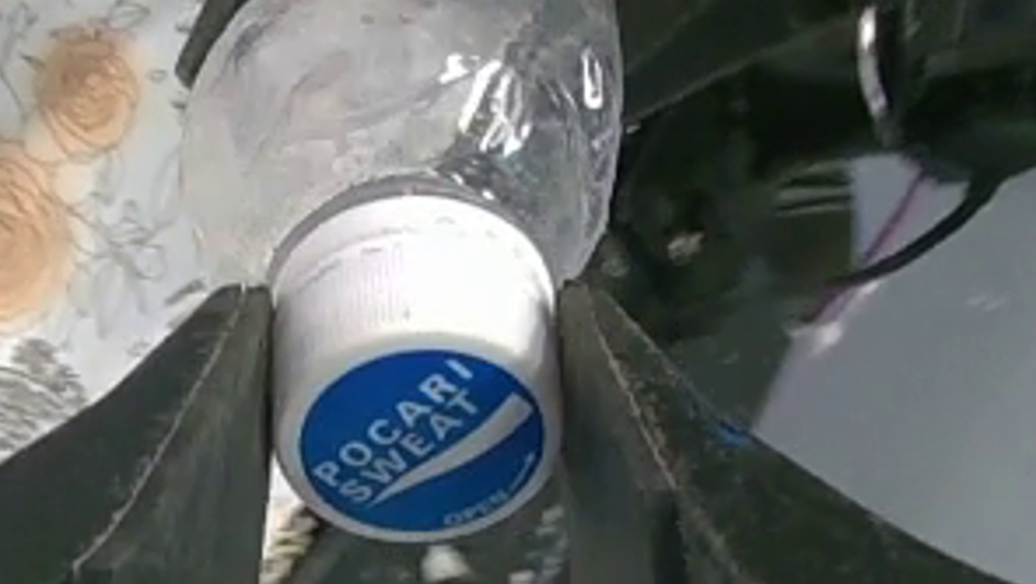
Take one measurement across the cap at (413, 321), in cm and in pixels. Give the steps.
Physical span ≈ 3.5 cm
Edge pixels: (411, 193), (419, 540)
Apparent span = √((419 − 411)² + (540 − 193)²) = 347 px
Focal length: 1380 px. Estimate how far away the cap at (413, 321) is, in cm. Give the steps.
Depth = focal length × physical span / apparent span = 1380 × 3.5 / 347 = 13.9 cm
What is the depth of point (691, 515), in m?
0.085
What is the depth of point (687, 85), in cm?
20.4
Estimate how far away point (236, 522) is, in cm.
11.8
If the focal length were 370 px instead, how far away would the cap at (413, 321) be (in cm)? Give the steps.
Depth = focal length × physical span / apparent span = 370 × 3.5 / 347 = 3.7 cm
